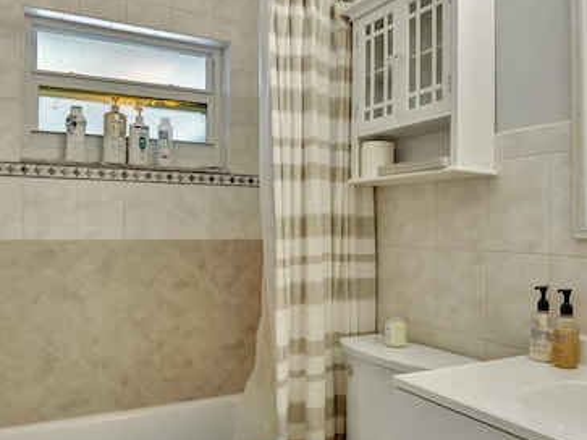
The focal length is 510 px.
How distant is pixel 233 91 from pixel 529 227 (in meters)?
1.56

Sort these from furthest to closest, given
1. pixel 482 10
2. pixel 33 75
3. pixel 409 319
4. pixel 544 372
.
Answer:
pixel 33 75 → pixel 409 319 → pixel 482 10 → pixel 544 372

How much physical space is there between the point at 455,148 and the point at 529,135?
194 mm

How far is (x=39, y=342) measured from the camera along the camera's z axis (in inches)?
80.6

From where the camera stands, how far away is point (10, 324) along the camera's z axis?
201 cm

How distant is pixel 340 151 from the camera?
1.90m

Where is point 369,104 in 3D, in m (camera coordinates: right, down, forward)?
(0.27, -0.40, 1.79)

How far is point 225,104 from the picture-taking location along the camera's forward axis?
97.3 inches

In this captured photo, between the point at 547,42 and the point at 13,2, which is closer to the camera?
the point at 547,42

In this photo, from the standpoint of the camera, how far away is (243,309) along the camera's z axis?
2412 mm

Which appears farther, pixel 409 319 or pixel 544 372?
pixel 409 319

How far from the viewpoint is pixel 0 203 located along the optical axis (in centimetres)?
201

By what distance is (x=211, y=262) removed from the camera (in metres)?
2.35

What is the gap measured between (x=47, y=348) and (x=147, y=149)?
0.92 m

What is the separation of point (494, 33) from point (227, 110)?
52.1 inches

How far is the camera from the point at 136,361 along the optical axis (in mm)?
2193

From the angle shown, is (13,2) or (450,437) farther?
(13,2)

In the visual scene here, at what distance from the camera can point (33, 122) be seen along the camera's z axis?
2.15 m

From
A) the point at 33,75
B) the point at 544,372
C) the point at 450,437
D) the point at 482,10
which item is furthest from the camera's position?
the point at 33,75

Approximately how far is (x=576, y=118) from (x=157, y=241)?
5.48 feet

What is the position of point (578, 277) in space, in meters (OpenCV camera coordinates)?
(0.70, 0.14, 1.23)

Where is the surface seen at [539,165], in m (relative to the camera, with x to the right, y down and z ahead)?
(0.65, -0.14, 1.33)

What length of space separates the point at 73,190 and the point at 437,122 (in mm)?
1463
